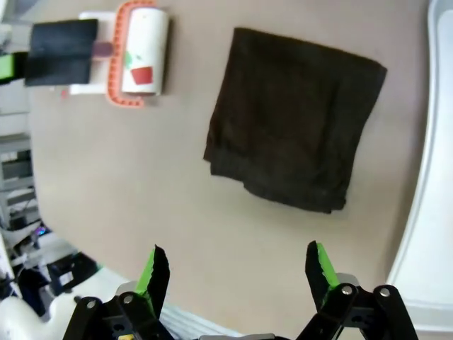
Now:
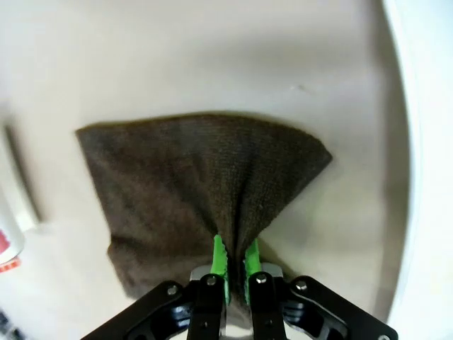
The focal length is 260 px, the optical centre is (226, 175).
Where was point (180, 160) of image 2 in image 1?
[304, 62]
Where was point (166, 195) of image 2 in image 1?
[288, 79]
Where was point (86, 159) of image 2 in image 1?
[236, 49]
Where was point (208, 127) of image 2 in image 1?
[325, 51]
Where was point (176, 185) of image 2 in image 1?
[297, 75]
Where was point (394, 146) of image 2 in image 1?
[425, 99]
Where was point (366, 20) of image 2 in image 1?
[420, 27]
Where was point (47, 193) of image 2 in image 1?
[182, 69]
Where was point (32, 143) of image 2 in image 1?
[188, 32]
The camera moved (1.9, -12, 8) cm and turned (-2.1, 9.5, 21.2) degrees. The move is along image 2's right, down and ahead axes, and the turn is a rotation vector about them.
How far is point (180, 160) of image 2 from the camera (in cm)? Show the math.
In image 1: (304, 62)
Lens distortion: too large to triangulate
Depth by eye ≈ 14.5 cm
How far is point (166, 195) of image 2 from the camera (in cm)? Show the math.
In image 1: (288, 79)
Lens distortion: too large to triangulate
Depth by eye ≈ 15.3 cm
